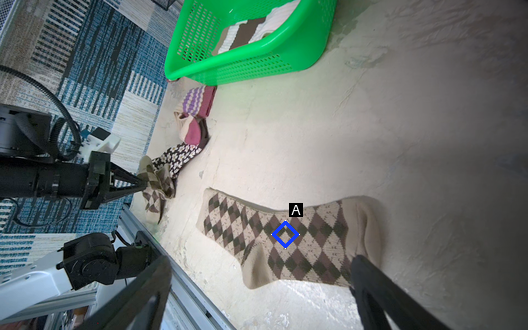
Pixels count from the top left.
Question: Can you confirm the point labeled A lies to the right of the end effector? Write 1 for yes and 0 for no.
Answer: 1

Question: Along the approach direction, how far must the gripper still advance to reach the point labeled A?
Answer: Roughly 116 millimeters.

